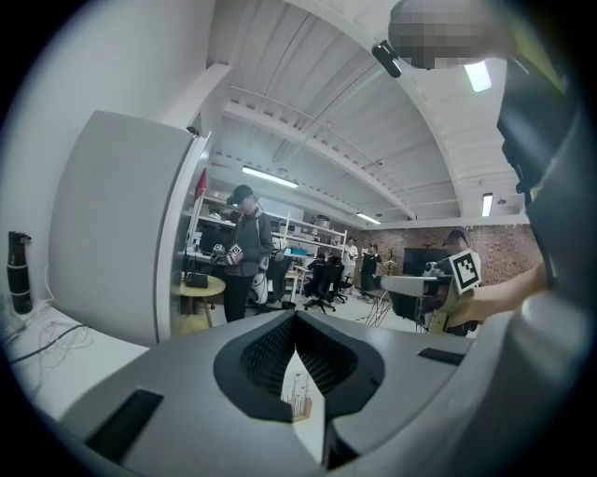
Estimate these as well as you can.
- nearer of the point at (400,320) and the point at (246,120): The point at (246,120).
- the point at (409,149) depth (from camera): 5.4 feet.
- distance camera to the point at (278,158): 8.9 feet.
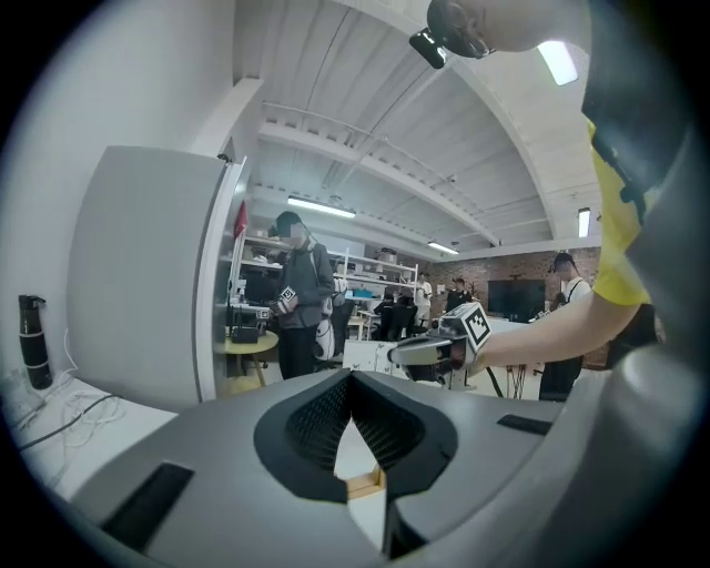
- nearer of the point at (453,180) and the point at (480,300): The point at (453,180).
- the point at (389,332) depth (from camera): 8.7 feet.
- distance camera to the point at (470,203): 8.3 feet.
